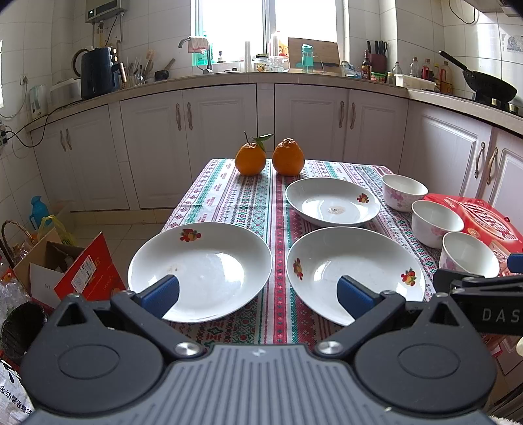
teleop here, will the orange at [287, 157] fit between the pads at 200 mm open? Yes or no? Yes.
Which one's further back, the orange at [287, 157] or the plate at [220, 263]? orange
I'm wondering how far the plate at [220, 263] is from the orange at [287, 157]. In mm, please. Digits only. 343
